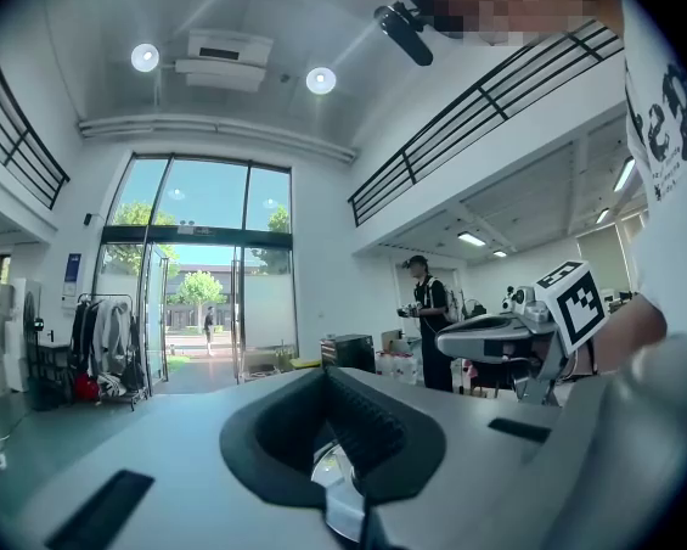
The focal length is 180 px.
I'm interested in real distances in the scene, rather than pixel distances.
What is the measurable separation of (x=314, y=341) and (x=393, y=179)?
12.149 feet

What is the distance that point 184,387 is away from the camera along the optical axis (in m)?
2.45

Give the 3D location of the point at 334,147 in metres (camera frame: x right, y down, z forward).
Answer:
(-0.172, -3.396, 4.360)

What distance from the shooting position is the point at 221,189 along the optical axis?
348.3cm

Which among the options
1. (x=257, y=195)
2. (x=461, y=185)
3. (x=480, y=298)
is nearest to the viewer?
(x=461, y=185)

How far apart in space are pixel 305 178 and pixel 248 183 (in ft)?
4.73

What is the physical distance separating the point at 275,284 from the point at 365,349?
85.03 inches

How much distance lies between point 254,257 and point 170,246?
1.81m

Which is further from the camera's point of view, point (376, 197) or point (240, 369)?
point (376, 197)

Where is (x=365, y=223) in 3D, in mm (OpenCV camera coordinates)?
(512, -1192, 4164)

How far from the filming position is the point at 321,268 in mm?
3999

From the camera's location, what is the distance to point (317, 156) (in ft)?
14.84

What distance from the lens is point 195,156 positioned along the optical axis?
3201mm

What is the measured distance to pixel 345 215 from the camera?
464.8 cm

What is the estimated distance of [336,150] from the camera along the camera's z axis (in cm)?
445.7

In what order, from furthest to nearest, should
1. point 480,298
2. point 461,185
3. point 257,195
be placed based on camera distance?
point 480,298
point 257,195
point 461,185

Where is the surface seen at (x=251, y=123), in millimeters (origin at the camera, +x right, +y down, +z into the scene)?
(-2031, -3513, 3212)

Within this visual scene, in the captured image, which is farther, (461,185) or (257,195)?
(257,195)

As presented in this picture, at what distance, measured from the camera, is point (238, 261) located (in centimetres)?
331.6

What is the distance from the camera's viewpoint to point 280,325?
11.215 ft

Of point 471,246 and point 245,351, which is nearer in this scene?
point 245,351

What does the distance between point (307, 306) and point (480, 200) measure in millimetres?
4021

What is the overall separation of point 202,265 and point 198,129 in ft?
10.60
